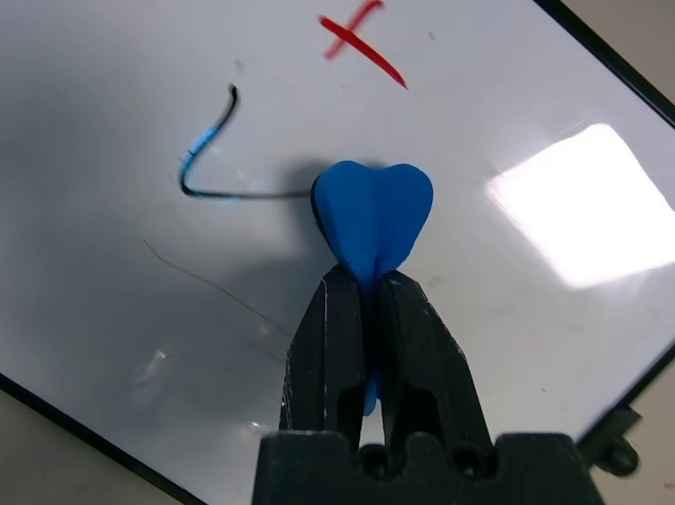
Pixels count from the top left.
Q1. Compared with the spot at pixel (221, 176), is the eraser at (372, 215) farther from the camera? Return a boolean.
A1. False

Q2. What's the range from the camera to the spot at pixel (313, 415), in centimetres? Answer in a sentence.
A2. The depth of the spot at pixel (313, 415) is 7.5 cm.

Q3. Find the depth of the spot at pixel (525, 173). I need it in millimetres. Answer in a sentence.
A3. The spot at pixel (525, 173) appears at a camera distance of 148 mm.

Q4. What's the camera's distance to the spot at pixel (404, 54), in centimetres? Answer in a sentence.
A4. The camera sees the spot at pixel (404, 54) at a depth of 13.9 cm.

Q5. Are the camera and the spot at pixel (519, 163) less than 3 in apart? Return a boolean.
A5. False

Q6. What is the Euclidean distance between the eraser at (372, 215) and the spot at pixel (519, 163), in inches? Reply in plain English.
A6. Straight-line distance, the eraser at (372, 215) to the spot at pixel (519, 163): 2.7 in.

